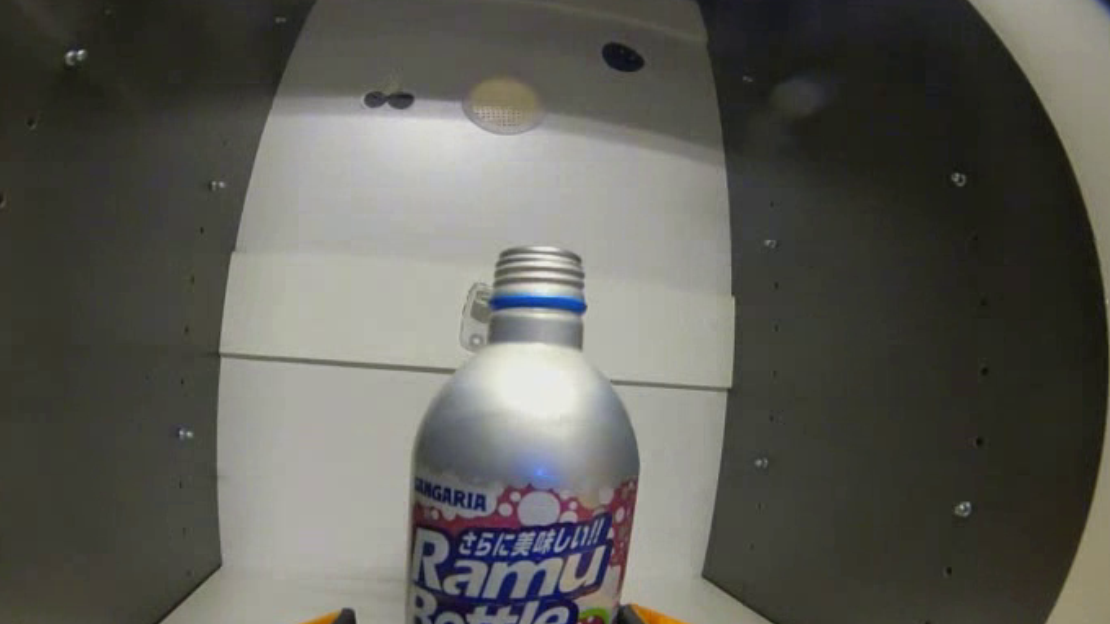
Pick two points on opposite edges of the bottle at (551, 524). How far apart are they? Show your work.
Actual size ≈ 5.0 cm
Opposite edges: (412, 518), (630, 528)
Size in the image = √((630 - 412)² + (528 - 518)²) = 218 px
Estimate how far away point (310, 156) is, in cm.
30.6
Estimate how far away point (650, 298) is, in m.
0.331
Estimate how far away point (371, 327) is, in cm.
31.4
